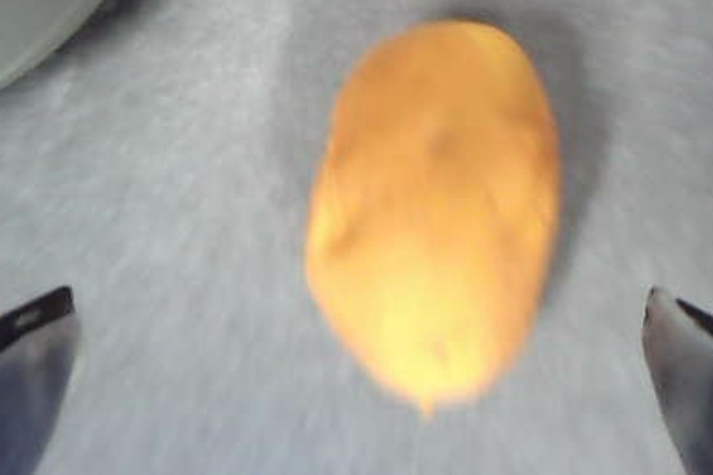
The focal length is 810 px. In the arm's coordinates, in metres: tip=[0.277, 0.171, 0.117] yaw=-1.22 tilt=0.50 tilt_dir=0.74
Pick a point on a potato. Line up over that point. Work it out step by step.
Potato: at (434, 209)
Going straight down, the gripper lands at: (407, 287)
Gap right in the picture ≈ 0.006 m
Gap up in the picture ≈ 0.017 m
Picture right, in the arm's axes = (cos(yaw), sin(yaw)) = (cos(-1.22), sin(-1.22)) = (0.344, -0.939)
Picture up, in the arm's axes = (-sin(yaw), cos(yaw)) = (0.939, 0.344)
Move = gap right * picture right + gap up * picture up = 0.006 * (0.344, -0.939) + 0.017 * (0.939, 0.344) = (0.018, 0.000) m
New position = tip + move = (0.277, 0.171) + (0.018, 0.000) = (0.295, 0.171) m
Length of the move = sqrt(0.018^2 + 0.000^2) = 0.018 m
Lined up before the move (within 0.02 m)? 0.018 < 0.02, so yes
